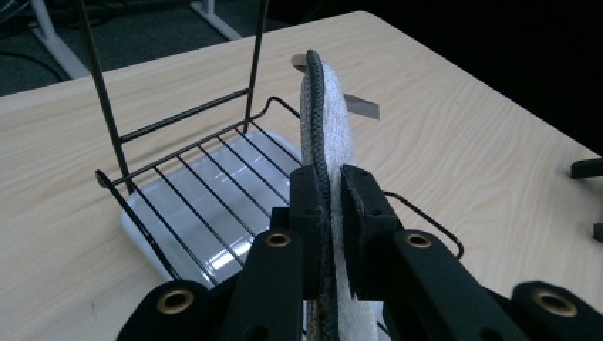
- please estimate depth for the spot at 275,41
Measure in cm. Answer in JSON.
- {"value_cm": 42}
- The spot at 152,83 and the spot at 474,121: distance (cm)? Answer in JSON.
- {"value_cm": 40}
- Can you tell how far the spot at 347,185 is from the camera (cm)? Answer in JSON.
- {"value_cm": 9}
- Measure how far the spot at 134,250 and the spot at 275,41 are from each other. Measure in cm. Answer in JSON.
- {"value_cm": 33}
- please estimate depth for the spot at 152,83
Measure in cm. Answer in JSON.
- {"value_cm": 31}
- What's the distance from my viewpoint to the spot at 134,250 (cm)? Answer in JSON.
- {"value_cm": 21}
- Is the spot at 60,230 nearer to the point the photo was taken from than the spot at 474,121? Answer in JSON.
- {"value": true}
